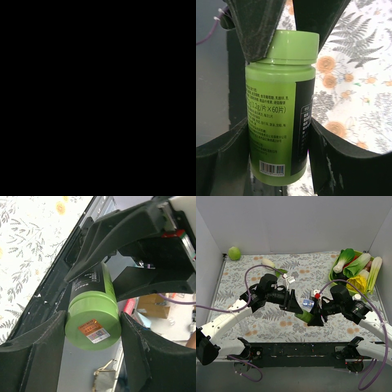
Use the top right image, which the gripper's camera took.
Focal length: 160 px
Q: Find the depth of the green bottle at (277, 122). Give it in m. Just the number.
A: 0.101
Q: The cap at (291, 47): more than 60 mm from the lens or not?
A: Yes
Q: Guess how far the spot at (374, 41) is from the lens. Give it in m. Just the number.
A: 0.351
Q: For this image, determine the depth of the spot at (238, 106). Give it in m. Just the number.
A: 0.383
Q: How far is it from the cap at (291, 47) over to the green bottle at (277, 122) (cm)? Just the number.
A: 4.6
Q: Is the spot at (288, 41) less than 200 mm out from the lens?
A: Yes
